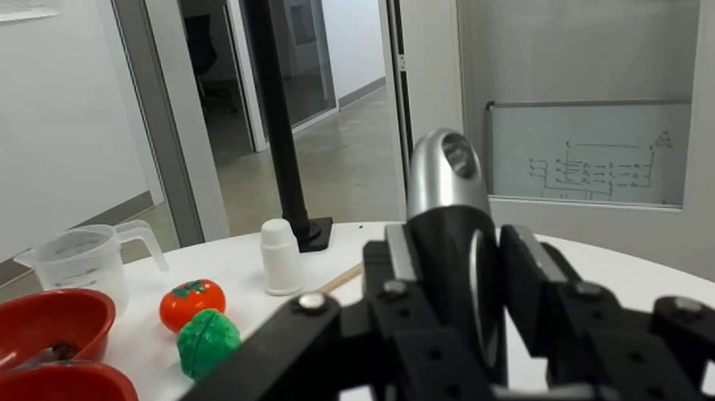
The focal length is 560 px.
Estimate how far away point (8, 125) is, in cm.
226.9
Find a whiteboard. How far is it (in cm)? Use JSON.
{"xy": [576, 150], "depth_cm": 173.8}
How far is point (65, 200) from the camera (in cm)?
252.9
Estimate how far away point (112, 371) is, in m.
0.390
